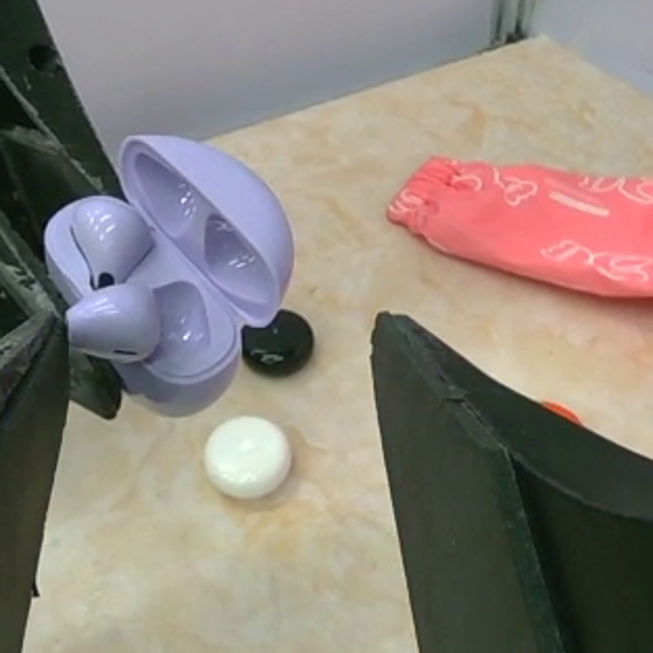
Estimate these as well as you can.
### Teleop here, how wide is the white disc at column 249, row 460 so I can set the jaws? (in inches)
Around 2 inches

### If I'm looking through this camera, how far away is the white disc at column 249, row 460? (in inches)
Around 18 inches

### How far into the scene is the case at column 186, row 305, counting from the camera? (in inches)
Around 6 inches

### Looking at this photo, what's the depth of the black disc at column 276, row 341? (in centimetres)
Around 52 centimetres

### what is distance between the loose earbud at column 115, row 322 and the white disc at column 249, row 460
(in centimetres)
Around 33 centimetres

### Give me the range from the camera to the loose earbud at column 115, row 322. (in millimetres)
Around 147 millimetres

